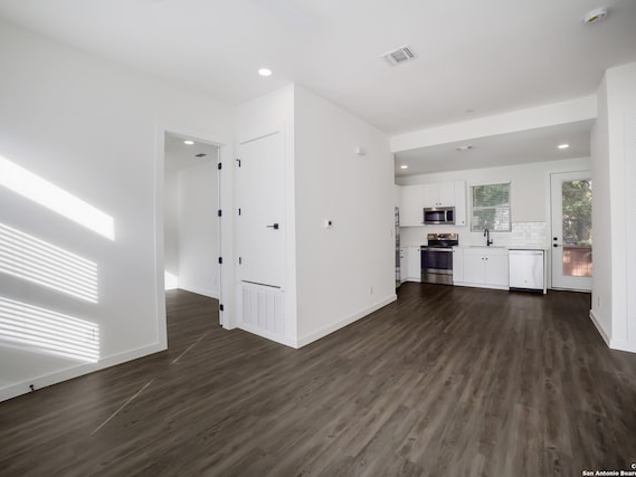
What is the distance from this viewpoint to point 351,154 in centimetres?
435

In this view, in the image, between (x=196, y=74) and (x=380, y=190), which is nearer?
(x=196, y=74)

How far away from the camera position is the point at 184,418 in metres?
2.15

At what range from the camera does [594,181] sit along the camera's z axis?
3966 mm

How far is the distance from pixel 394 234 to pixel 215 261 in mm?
3576

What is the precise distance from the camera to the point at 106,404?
234 centimetres

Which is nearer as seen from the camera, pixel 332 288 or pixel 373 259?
pixel 332 288

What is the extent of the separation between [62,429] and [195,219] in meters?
5.00

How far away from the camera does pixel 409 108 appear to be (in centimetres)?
411

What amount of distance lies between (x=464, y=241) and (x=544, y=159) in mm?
2342

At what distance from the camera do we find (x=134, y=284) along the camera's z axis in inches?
125

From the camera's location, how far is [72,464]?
1.74 m

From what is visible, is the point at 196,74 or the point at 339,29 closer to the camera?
the point at 339,29

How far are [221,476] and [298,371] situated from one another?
1.27 m

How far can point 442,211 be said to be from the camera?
7141 mm

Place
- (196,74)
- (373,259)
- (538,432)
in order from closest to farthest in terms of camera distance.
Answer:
(538,432)
(196,74)
(373,259)

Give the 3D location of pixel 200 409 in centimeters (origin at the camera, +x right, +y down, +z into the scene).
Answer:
(-88, 129, 226)

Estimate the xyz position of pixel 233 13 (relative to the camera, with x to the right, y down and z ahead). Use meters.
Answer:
(-0.65, -1.72, 2.31)

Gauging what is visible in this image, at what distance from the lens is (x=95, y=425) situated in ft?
6.88

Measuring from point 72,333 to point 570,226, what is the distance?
27.2 feet

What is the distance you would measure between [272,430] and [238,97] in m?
3.66

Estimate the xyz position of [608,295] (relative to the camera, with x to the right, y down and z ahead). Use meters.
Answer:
(3.25, 0.64, 3.33)

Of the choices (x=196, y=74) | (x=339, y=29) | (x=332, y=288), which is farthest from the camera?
(x=332, y=288)
